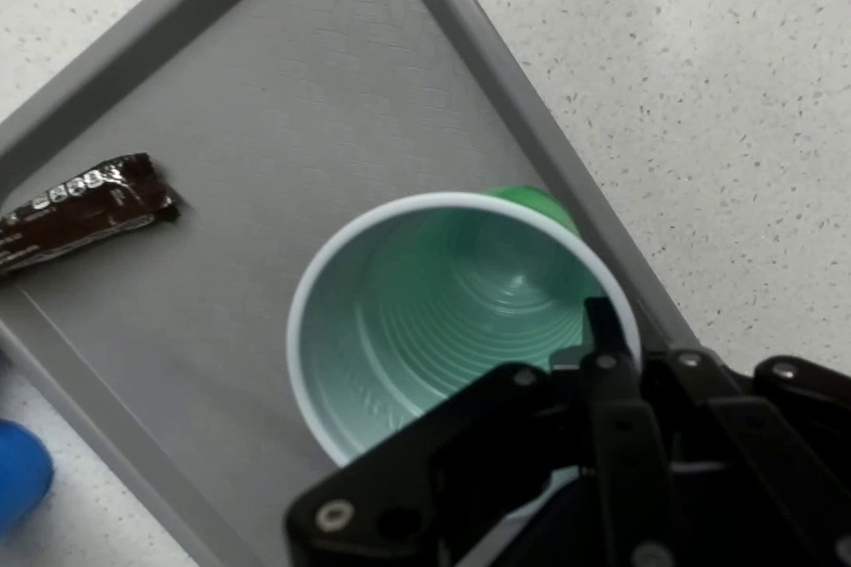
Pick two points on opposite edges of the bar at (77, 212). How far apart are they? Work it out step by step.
Real span ≈ 3.1 cm
Edges: (67, 180), (88, 244)
Span in the image = √((88 − 67)² + (244 − 180)²) = 67 px
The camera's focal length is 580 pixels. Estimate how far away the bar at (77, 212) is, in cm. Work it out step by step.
Distance = focal length × real span / span in the image = 580 × 3.1 / 67 = 26.8 cm
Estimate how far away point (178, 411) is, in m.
0.328
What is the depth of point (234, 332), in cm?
31.5
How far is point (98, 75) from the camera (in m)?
0.272
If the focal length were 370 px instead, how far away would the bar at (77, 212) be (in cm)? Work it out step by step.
Distance = focal length × real span / span in the image = 370 × 3.1 / 67 = 17.1 cm
